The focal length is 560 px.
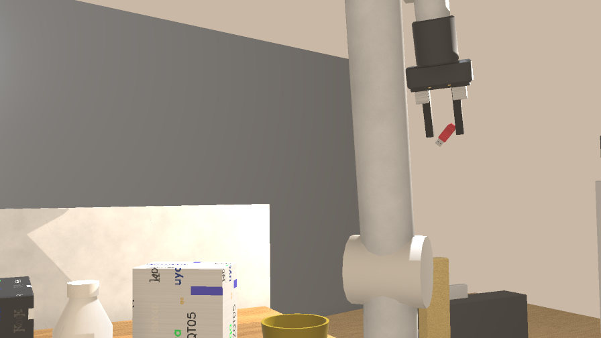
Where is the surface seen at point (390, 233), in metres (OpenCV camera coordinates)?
(0.093, 0.067, 0.587)

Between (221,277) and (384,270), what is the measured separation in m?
0.168

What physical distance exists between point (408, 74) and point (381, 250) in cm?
49.7

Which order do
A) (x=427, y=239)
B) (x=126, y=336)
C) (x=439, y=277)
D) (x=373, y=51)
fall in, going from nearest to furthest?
1. (x=373, y=51)
2. (x=427, y=239)
3. (x=126, y=336)
4. (x=439, y=277)

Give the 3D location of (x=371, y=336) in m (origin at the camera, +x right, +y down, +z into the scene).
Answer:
(0.075, 0.178, 0.600)

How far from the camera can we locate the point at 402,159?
0.585m

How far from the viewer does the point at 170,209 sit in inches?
43.53

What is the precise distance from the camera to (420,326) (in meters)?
2.086

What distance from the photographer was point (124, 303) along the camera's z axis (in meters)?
1.060

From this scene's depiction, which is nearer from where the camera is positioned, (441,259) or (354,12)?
(354,12)

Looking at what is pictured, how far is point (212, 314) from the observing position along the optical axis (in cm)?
57.0

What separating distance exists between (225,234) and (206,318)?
1.921 feet

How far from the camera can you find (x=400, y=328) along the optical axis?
590mm

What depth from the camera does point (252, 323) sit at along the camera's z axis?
1021 mm

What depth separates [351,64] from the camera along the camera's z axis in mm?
590

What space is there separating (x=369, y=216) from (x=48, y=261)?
67.7 centimetres
